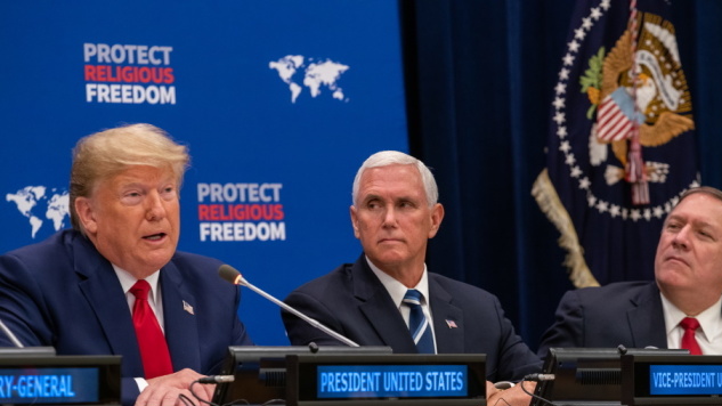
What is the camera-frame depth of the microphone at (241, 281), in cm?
557.8
